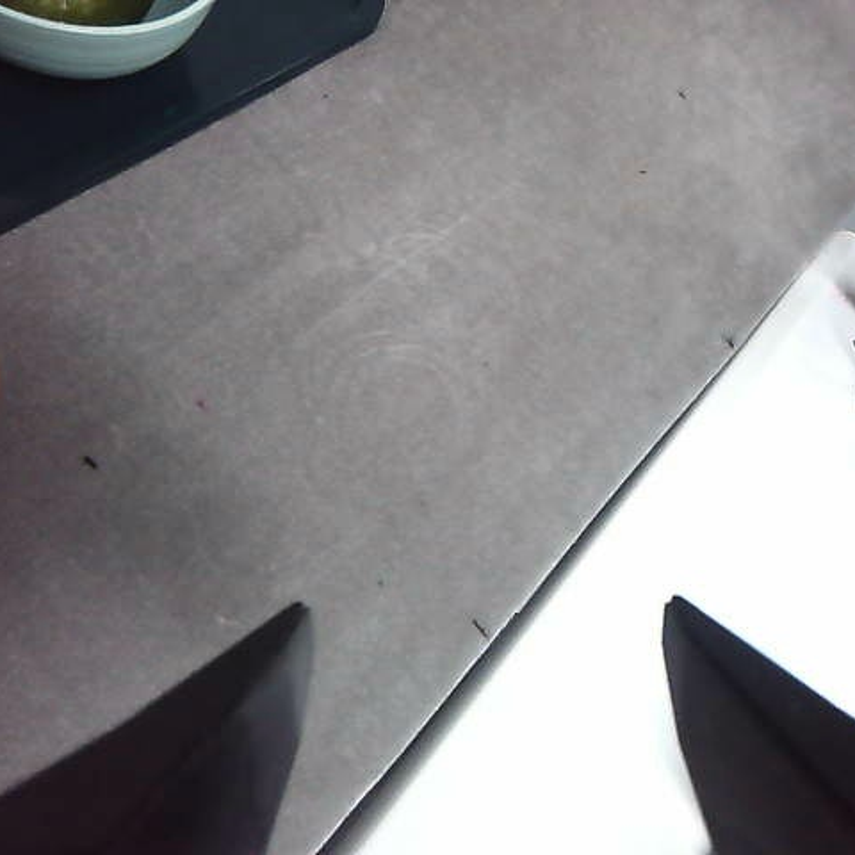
Which direction, left or right, aligns the end effector with the bowl at (79, 52)?
Answer:
Left.
Measure the sideways offset of the dark tray at (8, 141) from the jaws.
Answer:
18.1 cm left.
Moving forward 10 cm along where it's aimed, does the hand stay short of the dark tray at (8, 141)? (Y/N)
Answer:
Y.
